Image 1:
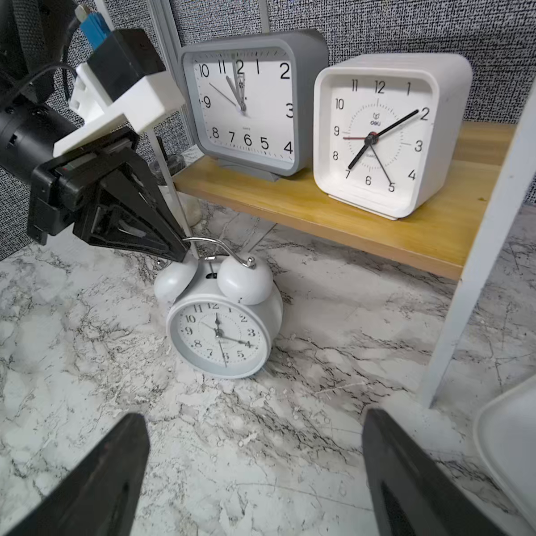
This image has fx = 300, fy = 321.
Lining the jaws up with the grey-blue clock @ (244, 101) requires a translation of 0.012 m to the left and 0.086 m up.
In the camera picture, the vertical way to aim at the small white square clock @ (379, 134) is up.
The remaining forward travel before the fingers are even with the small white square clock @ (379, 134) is 0.149 m.
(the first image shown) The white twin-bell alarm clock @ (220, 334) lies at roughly 0.288 m from the camera.
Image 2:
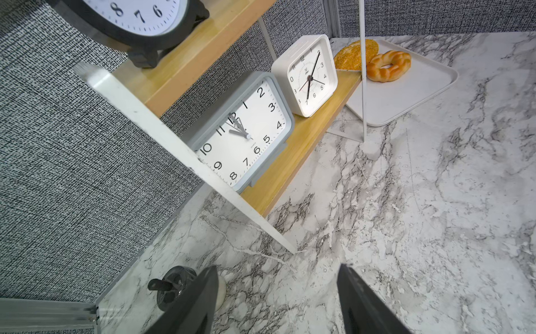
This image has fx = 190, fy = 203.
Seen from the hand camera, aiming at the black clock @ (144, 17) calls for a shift up.
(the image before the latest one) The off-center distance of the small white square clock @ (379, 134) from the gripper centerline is 0.080 m to the right.
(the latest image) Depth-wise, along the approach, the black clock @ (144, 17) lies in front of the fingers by 0.128 m.
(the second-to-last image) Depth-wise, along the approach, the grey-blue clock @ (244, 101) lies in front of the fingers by 0.246 m.
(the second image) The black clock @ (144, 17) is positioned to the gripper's left.
